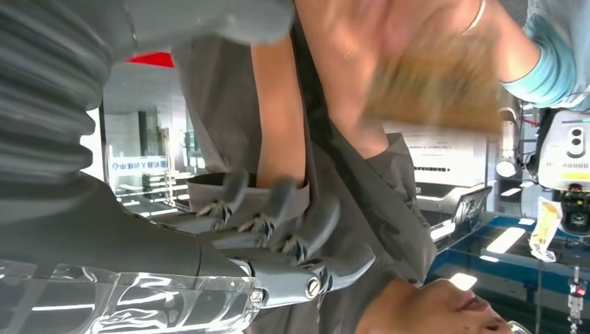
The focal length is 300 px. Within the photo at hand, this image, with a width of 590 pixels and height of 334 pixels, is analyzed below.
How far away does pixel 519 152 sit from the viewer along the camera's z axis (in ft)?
4.501

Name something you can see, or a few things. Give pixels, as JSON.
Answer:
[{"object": "card", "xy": [435, 87]}]

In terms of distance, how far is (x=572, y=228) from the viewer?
126.5 centimetres
